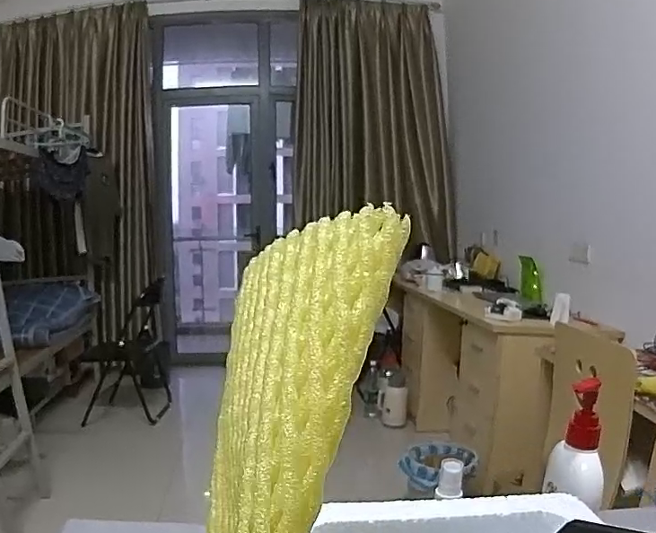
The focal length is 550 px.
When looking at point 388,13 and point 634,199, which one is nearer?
point 634,199

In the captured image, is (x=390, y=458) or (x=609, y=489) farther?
(x=390, y=458)

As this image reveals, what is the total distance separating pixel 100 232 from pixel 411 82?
2369mm

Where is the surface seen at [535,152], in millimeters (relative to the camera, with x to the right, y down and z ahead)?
(1052, -632, 2676)

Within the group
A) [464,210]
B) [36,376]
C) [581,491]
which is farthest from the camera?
[464,210]

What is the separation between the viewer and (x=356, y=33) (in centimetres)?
377.1

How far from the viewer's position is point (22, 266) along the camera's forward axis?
3550mm

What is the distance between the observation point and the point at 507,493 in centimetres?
178.8

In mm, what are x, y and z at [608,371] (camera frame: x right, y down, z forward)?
(628, 192, 1106)

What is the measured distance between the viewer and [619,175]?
6.401 ft

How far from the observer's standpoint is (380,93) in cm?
380.7

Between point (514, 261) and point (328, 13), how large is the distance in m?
2.19

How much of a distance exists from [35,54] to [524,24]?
3225mm

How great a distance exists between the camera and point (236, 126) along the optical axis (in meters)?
3.93

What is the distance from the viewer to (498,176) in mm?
3137

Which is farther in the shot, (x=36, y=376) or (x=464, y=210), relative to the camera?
(x=464, y=210)

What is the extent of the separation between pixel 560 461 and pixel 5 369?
79.10 inches

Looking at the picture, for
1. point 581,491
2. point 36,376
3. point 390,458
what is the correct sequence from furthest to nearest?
point 36,376
point 390,458
point 581,491

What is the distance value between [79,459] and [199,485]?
2.107 feet

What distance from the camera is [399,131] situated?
12.625ft

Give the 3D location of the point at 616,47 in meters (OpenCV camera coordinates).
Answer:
(1.143, -0.947, 1.883)

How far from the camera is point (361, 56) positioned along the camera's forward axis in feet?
12.42

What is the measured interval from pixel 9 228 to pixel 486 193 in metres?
3.23
